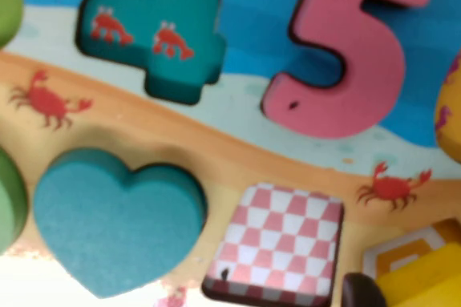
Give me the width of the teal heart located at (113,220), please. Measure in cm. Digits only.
3.5

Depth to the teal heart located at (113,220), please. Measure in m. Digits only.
0.108

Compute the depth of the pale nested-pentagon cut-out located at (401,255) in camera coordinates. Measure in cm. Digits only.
12.3

